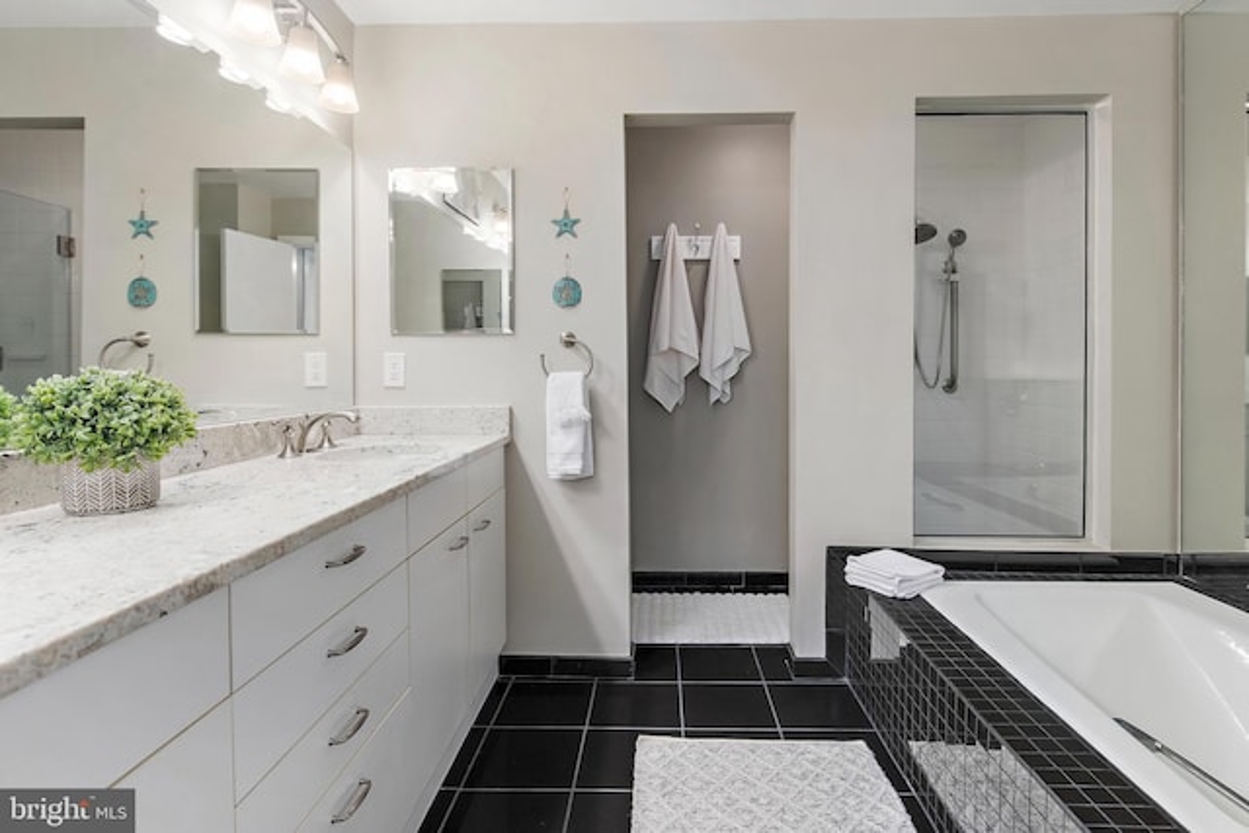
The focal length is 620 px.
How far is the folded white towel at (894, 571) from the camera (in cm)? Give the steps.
Opposite edges: (846, 558), (936, 585)
True size ≈ 29.6 cm
Apparent size = √((936 − 846)² + (585 − 558)²) = 94 px
Depth = focal length × true size ÷ apparent size = 620 × 29.6 ÷ 94 = 195.2 cm
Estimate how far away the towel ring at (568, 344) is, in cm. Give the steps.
Opposite edges: (538, 355), (593, 355)
True size ≈ 20.8 cm
Apparent size = 593 − 538 = 55 px
Depth = focal length × true size ÷ apparent size = 620 × 20.8 ÷ 55 = 234.5 cm
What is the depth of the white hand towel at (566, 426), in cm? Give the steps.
Opposite edges: (567, 371), (570, 481)
True size ≈ 40.1 cm
Apparent size = √((570 − 567)² + (481 − 371)²) = 110 px
Depth = focal length × true size ÷ apparent size = 620 × 40.1 ÷ 110 = 226.0 cm
